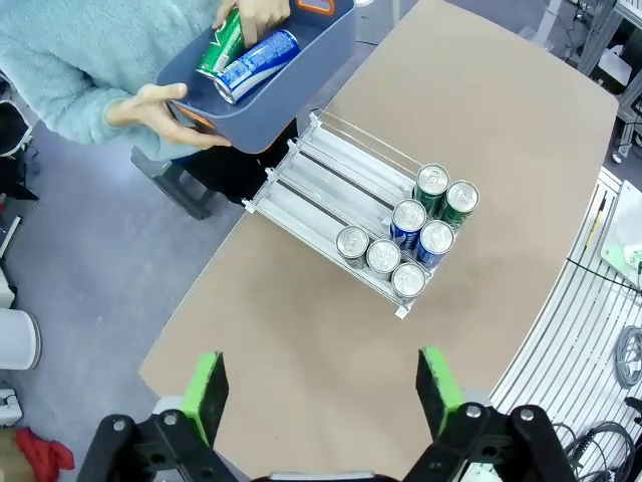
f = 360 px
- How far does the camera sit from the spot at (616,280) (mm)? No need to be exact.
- Maybe 684 mm.
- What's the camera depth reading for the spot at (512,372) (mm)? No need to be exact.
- It's roughly 690 mm from the lens.
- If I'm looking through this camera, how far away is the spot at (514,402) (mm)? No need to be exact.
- It's 674 mm away.
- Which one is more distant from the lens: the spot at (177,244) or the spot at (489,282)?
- The spot at (177,244), by depth.
